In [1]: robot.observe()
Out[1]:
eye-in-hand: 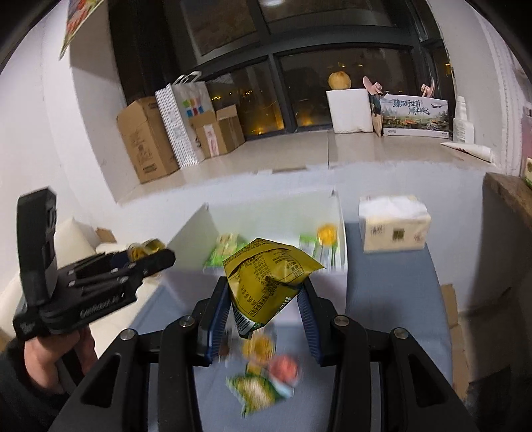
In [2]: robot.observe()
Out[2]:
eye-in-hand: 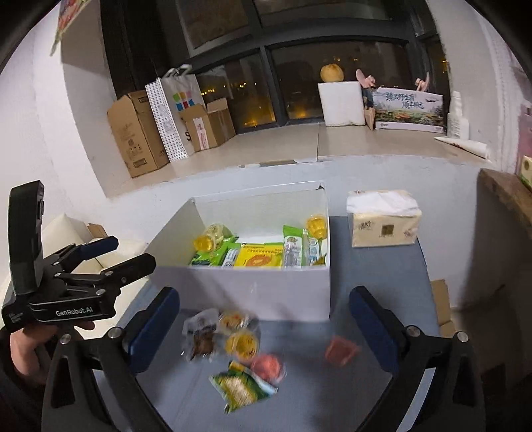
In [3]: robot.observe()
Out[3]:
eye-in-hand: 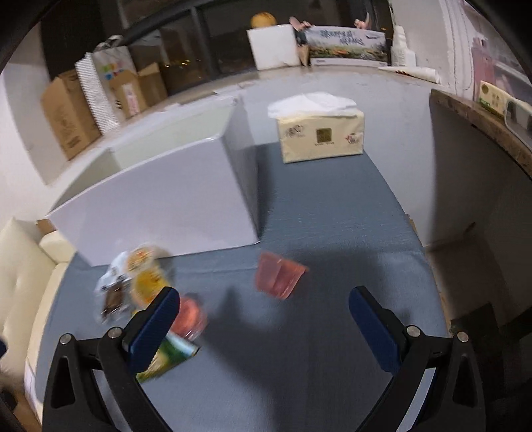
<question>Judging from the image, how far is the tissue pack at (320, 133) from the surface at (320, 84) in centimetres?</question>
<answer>17.3 centimeters.</answer>
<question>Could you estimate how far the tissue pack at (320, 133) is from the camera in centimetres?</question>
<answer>26.6 centimeters.</answer>
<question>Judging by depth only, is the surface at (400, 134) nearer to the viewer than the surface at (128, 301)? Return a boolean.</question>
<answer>False</answer>
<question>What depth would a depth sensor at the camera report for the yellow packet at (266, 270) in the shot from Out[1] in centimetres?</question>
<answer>10.1 centimeters.</answer>
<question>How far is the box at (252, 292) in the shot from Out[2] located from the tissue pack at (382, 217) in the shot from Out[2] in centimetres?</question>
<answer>24.0 centimeters.</answer>
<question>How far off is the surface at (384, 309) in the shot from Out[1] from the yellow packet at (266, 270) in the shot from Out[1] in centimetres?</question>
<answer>25.5 centimeters.</answer>
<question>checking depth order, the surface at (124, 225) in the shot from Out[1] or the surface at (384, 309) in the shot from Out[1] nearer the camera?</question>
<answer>The surface at (384, 309) in the shot from Out[1].</answer>
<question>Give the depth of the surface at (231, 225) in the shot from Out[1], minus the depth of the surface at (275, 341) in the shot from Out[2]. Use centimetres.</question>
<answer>20.5 centimeters.</answer>
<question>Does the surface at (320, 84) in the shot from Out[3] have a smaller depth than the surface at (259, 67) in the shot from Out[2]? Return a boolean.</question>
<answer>True</answer>
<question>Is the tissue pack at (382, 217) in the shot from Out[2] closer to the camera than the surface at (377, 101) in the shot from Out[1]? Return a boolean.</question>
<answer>True</answer>
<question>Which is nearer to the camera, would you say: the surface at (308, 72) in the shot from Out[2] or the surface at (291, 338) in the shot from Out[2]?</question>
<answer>The surface at (291, 338) in the shot from Out[2].</answer>
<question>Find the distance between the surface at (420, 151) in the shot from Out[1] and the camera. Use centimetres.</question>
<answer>40.2 centimeters.</answer>
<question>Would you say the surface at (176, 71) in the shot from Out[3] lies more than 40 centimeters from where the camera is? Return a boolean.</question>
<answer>True</answer>
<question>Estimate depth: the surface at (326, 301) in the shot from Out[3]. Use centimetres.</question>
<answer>15.6 centimeters.</answer>
